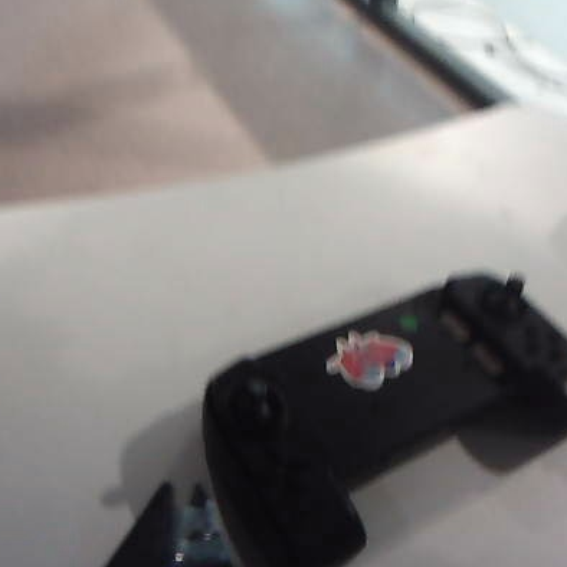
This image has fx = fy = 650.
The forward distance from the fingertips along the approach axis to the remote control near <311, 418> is 17.8 centimetres.
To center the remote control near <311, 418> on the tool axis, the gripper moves 4.2 centimetres right and 15.1 centimetres down.
